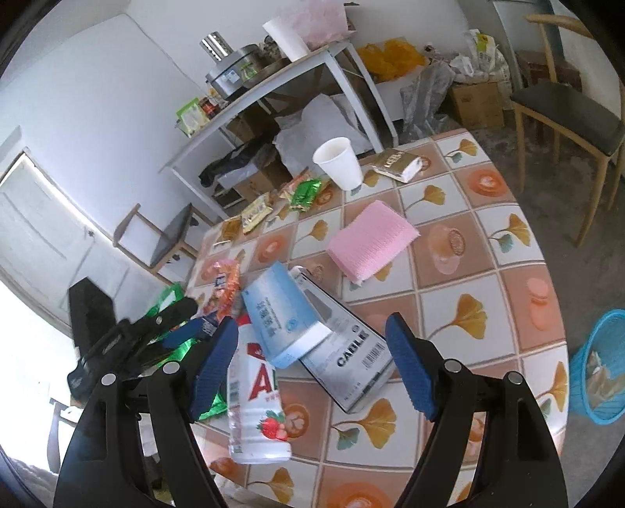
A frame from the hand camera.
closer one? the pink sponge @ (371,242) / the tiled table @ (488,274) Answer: tiled table
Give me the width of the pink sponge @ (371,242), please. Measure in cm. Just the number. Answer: 11
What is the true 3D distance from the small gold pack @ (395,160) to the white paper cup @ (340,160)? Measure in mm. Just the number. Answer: 96
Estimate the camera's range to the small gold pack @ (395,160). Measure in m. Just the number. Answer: 0.37
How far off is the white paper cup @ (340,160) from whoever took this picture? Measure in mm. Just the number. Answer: 381
